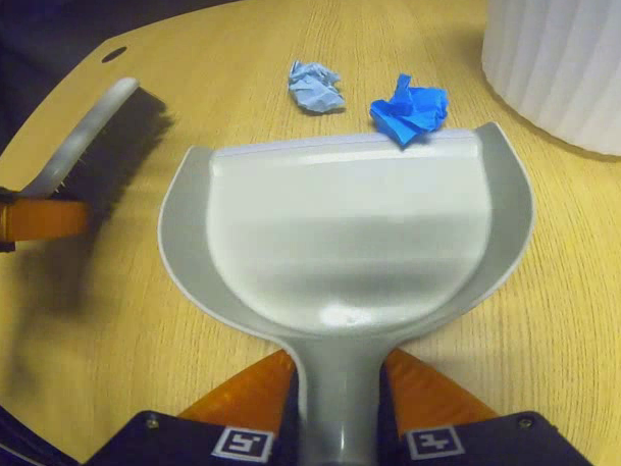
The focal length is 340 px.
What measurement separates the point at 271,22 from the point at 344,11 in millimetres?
101

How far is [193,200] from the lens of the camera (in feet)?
0.647

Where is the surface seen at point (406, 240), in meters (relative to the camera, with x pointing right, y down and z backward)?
(0.052, 0.005, -0.174)

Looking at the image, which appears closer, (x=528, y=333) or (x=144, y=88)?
(x=528, y=333)

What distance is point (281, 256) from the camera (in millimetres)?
184

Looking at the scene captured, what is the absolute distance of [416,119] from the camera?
19.5cm

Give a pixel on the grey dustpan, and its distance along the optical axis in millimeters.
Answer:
(349, 231), 183 millimeters

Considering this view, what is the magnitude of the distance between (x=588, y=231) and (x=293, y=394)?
20.7cm

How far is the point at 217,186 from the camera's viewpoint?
0.216 meters

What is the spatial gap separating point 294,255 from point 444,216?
8.8cm

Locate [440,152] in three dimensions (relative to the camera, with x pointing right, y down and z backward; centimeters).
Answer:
(8.2, -5.8, -19.0)

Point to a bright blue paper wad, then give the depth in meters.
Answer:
[410,107], 0.198 meters

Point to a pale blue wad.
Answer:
(315,87)

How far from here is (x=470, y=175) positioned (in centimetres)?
17.9

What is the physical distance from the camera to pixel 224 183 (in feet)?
0.711

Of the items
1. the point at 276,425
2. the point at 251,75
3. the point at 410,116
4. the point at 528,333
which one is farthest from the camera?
the point at 251,75

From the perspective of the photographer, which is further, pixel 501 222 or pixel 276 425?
pixel 501 222

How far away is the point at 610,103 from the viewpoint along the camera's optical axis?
0.129 meters

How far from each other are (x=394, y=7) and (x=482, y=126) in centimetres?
31.6

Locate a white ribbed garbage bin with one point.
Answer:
[593,17]

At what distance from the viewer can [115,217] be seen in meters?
0.234
